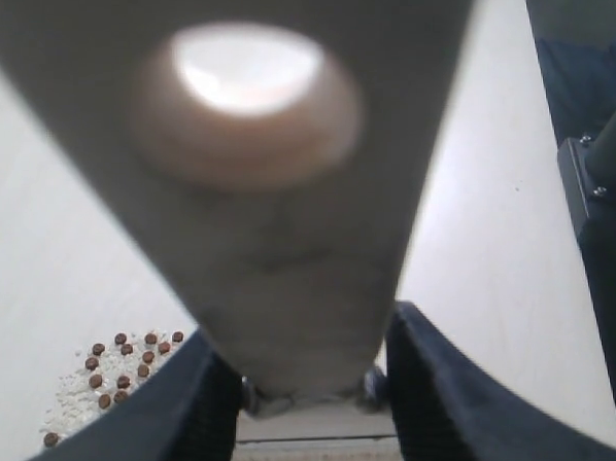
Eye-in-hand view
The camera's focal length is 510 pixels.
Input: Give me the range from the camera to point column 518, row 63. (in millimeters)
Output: 606 mm from the camera.
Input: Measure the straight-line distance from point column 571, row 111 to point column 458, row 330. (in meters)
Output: Roughly 0.585 m in a straight line.
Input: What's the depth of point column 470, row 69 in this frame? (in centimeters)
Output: 58.8 cm.
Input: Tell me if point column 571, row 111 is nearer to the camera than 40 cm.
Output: No.
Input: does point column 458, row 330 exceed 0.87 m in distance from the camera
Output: No.
